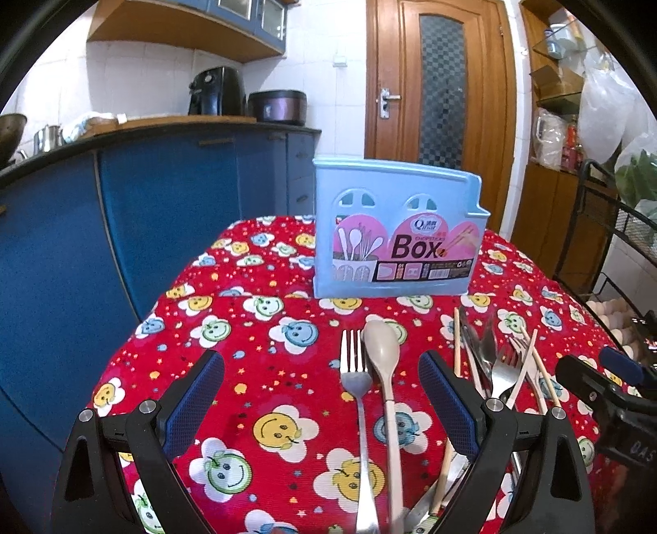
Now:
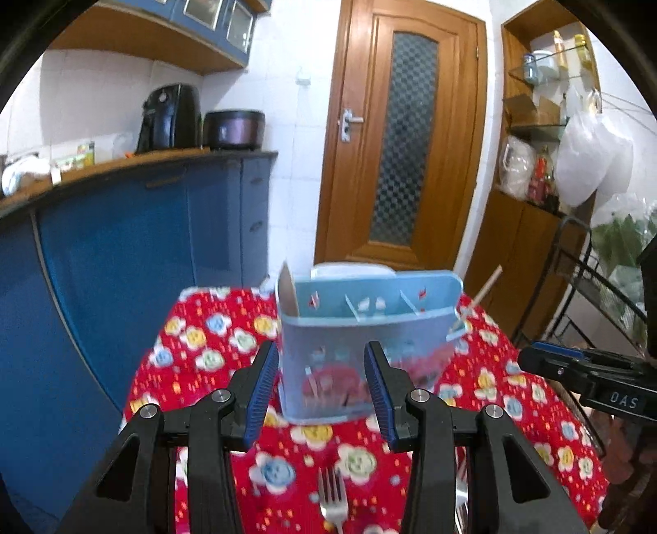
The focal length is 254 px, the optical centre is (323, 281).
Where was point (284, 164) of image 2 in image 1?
[327, 141]
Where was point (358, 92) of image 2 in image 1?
[392, 72]
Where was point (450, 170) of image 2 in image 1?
[487, 144]
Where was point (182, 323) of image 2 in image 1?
[227, 240]
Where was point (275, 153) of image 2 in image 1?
[318, 131]
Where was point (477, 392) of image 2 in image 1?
[512, 296]
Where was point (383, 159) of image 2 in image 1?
[422, 135]
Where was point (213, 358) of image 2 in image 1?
[253, 260]
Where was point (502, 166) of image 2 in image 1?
[536, 139]
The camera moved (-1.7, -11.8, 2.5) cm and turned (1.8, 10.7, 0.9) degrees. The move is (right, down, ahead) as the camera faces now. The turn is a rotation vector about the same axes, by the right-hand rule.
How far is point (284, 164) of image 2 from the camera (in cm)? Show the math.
Same point in image 1: (327, 141)
Lens distortion: too large to triangulate
Depth by eye ≈ 130.0 cm
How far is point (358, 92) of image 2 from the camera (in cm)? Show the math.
Same point in image 1: (392, 72)
Lens distortion: too large to triangulate
Depth by eye ≈ 104.2 cm
